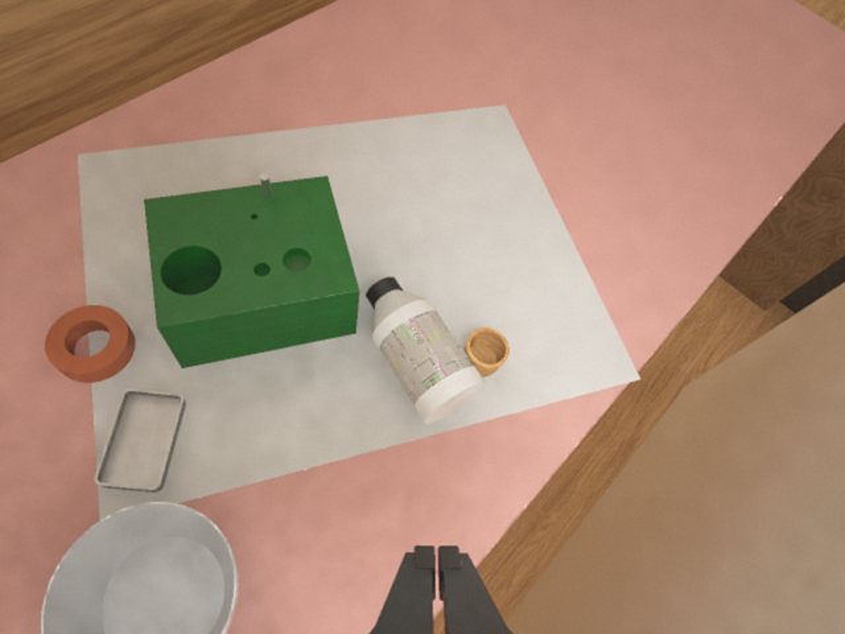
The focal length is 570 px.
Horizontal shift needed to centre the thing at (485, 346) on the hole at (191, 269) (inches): 9.3 inches
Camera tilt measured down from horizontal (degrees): 61°
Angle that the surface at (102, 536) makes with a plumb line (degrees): 10°
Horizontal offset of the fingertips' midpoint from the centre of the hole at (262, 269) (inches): 9.4 inches
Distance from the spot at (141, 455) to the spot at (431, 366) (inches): 8.9 inches
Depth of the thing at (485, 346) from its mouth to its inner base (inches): 0.9 inches
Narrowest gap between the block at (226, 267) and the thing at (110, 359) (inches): 1.3 inches
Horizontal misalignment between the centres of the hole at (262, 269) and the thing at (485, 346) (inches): 7.4 inches
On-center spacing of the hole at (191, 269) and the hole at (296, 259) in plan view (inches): 3.0 inches
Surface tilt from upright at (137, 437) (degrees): 90°
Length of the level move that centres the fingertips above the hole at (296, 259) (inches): 9.4 inches
